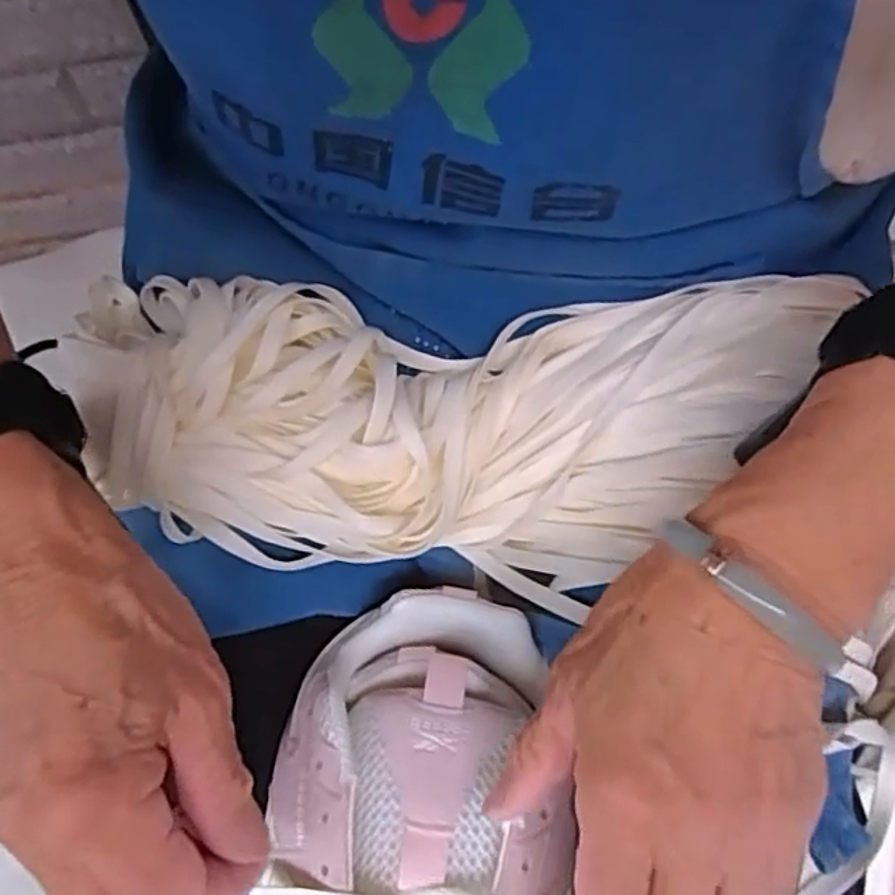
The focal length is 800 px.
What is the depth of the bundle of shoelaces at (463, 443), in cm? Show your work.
Edges: (65, 367), (815, 362)
Real span: about 32.2 cm
Span in the image = sqrt((815 - 65)^2 + (367 - 362)^2) = 750 px
Distance from the camera = focal length * real span / span in the image = 800 * 32.2 / 750 = 34.3 cm
